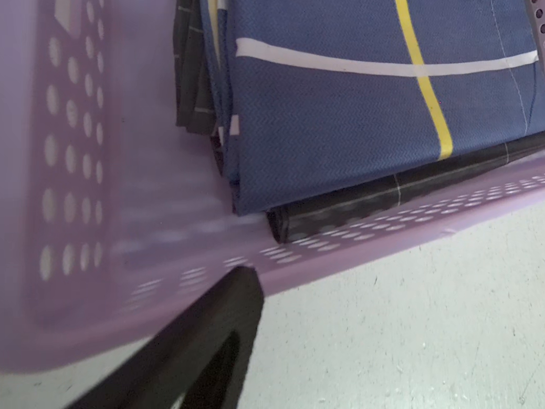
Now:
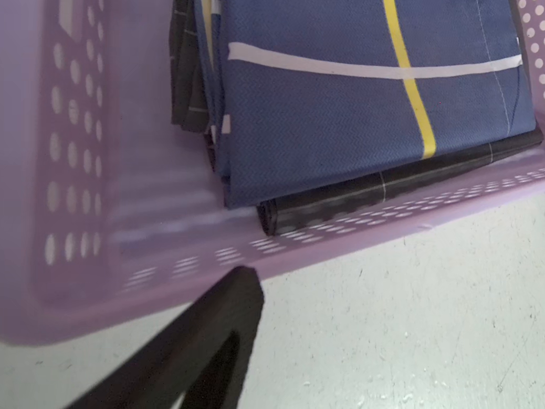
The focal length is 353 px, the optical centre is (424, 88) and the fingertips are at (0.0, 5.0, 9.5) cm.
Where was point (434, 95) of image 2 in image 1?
[449, 93]
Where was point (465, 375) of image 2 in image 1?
[486, 387]
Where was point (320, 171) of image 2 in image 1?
[334, 174]
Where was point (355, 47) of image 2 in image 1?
[367, 43]
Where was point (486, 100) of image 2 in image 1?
[503, 97]
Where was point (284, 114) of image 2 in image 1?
[296, 114]
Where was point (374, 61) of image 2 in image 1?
[387, 58]
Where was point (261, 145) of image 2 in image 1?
[272, 147]
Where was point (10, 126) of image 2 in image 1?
[0, 128]
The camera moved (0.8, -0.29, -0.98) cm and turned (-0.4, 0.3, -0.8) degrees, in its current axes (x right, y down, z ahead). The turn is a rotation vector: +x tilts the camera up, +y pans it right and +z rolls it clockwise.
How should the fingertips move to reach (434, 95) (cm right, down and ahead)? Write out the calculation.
Match in image 1: (449, 93)
Lens distortion: small
Corrected for the turn = (449, 93) rotated by (0.4, -0.3, 0.8) degrees = (447, 91)
Disparity in x = 447 - 434 = 13 px
Pixels from centre = 447 - 424 = 23 px
Depth = (focal length · move right - pixels from centre · move ahead) / disparity = (353 · 0.8 - 23 · (-0.98)) / 13 = (282.4 - (-22.54)) / 13 = 304.94 / 13 = 23.5 cm
Right of the camera = (x - centre x) · depth / focal length = (434 - 424) · 23.5 / 353 = 0.7 cm
Down from the camera = (y - centre y) · depth / focal length = (95 - 88) · 23.5 / 353 = 0.5 cm
Offset = (right, down, depth) - fingertips = (0.7, 0.5, 23.5) - (0.0, 5.0, 9.5) = (0.7, -4.5, 14.0) cm
Would the fingertips close on that exact spot? no
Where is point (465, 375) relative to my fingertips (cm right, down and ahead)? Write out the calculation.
Match in image 1: (486, 387)
Lens distortion: small
Corrected for the turn = (486, 387) rotated by (0.4, -0.3, 0.8) degrees = (480, 383)
Disparity in x = 480 - 465 = 15 px
Pixels from centre = 480 - 424 = 56 px
Depth = (focal length · move right - pixels from centre · move ahead) / disparity = (353 · 0.8 - 56 · (-0.98)) / 15 = (282.4 - (-54.88)) / 15 = 337.28 / 15 = 22.5 cm
Right of the camera ≈ 2.6 cm
Down from the camera ≈ 17.2 cm
Offset = (right, down, depth) - fingertips = (2.6, 17.2, 22.5) - (0.0, 5.0, 9.5) = (2.6, 12.2, 13.0) cm
Would the fingertips close on that exact spot? no
